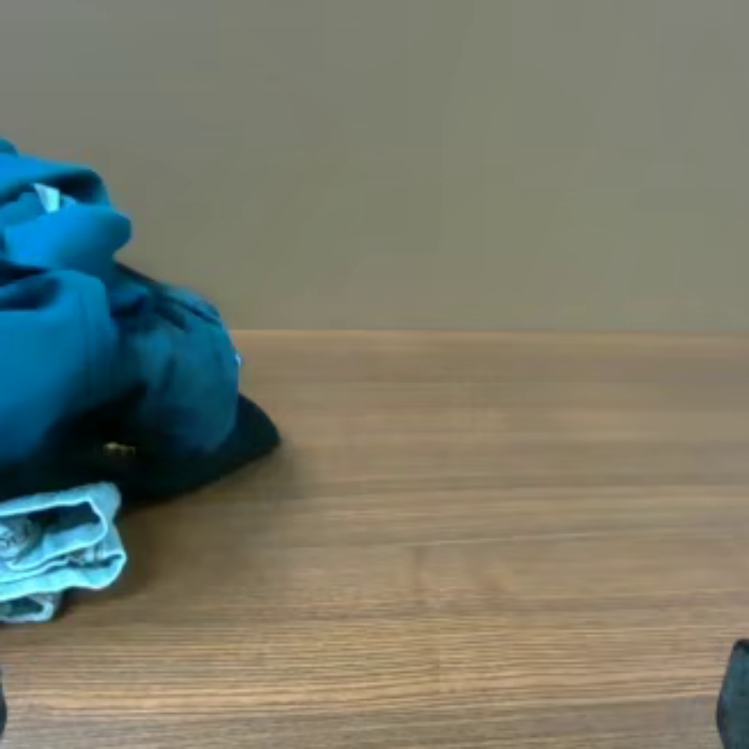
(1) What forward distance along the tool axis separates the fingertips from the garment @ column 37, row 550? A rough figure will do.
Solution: About 184 mm.
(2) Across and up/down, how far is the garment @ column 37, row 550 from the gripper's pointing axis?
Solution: It's 139 mm to the left and 118 mm down in the gripper's frame.
